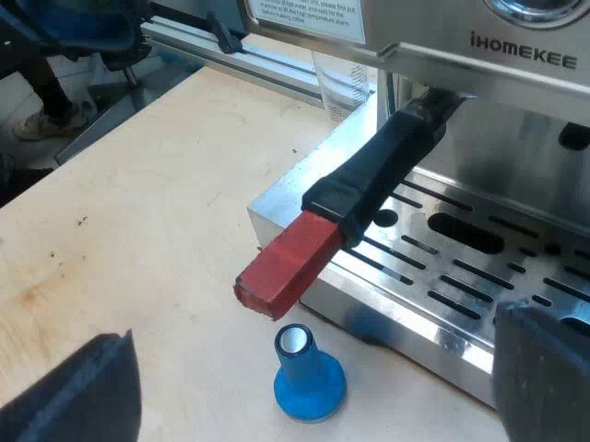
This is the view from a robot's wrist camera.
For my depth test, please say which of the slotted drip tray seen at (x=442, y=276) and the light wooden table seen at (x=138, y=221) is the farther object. The light wooden table is deeper.
